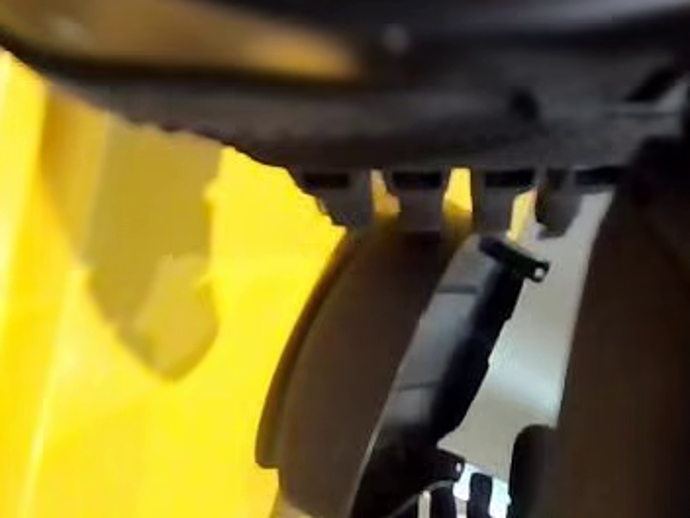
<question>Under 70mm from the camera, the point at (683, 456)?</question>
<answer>Yes.</answer>
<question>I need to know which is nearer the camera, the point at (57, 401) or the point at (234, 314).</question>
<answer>Should be the point at (57, 401).</answer>
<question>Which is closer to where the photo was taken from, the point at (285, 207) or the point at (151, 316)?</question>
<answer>Should be the point at (151, 316).</answer>
